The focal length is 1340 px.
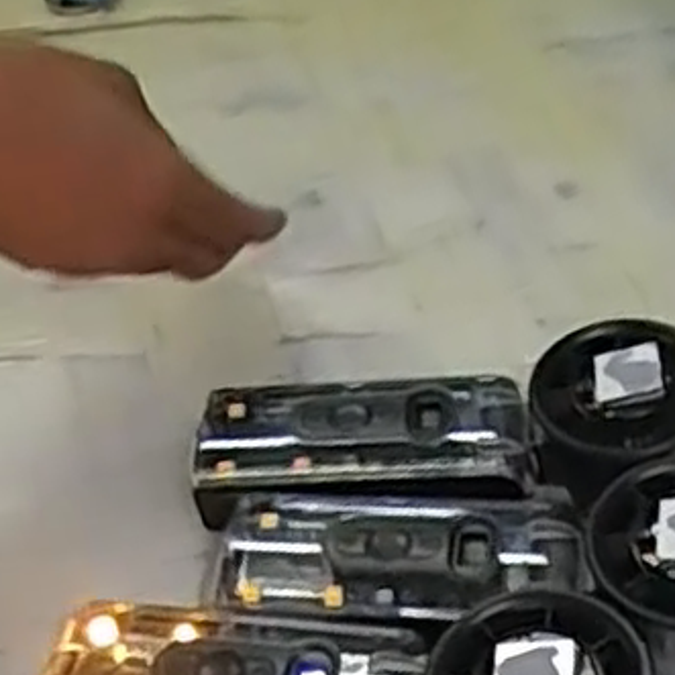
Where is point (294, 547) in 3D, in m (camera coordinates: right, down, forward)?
(-0.013, 0.065, 0.420)

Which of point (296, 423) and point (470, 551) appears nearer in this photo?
point (470, 551)

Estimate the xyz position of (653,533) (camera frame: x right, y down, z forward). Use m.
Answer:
(0.088, 0.055, 0.370)

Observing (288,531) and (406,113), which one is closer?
(288,531)

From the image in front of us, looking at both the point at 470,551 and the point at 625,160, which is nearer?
the point at 470,551

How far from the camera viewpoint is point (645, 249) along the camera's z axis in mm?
535

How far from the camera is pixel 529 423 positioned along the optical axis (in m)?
0.422

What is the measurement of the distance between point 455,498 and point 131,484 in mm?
114

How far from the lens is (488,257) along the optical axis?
0.536 meters

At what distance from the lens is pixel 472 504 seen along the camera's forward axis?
40.1cm

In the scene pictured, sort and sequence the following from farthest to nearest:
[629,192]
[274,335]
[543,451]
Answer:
[629,192] > [274,335] > [543,451]

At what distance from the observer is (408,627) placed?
1.235 feet

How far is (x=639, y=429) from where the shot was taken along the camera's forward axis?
399 millimetres

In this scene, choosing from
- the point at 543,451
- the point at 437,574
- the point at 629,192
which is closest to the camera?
the point at 437,574

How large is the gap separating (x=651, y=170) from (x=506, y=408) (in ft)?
0.660

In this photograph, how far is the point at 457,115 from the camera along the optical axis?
2.015 ft

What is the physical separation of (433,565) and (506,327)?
151 mm

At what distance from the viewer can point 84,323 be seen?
1.674ft

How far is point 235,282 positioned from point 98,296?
0.052 meters

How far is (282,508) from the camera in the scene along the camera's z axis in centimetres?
42.0

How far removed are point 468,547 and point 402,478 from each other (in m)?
0.038

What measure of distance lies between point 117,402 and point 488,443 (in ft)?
0.459

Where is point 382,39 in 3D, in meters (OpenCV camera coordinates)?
(0.022, -0.149, 0.666)
